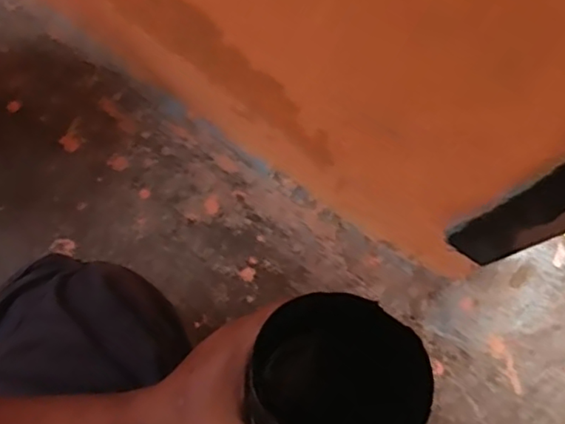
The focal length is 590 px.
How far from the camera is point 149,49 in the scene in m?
0.611

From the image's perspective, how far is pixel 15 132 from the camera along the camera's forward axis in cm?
61.7

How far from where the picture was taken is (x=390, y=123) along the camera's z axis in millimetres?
461

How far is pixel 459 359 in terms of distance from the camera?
0.626m

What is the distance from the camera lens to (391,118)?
17.91 inches

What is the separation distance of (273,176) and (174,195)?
10.8cm

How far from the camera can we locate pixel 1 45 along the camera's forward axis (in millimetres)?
668

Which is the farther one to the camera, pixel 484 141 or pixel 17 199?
pixel 17 199

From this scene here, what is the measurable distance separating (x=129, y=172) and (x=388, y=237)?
279 mm

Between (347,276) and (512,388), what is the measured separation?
0.582ft

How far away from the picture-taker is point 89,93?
645 millimetres

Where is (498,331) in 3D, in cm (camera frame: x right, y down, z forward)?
(20.3, 11.6, 63.0)

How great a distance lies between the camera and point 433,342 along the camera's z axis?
629mm

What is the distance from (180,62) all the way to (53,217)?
214mm

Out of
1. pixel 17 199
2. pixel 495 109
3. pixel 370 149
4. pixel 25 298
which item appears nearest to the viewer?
pixel 495 109

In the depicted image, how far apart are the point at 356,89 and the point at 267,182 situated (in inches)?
8.54

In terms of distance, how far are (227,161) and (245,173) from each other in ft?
0.079

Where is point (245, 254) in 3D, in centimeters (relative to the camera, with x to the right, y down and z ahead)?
(-4.1, 4.4, 61.9)

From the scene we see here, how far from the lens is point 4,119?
61.8cm

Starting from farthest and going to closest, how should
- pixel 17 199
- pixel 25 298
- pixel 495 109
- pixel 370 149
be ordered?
pixel 17 199 > pixel 370 149 > pixel 25 298 > pixel 495 109

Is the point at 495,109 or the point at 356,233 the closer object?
the point at 495,109

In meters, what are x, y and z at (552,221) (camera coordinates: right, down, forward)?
(0.180, 0.006, 0.451)
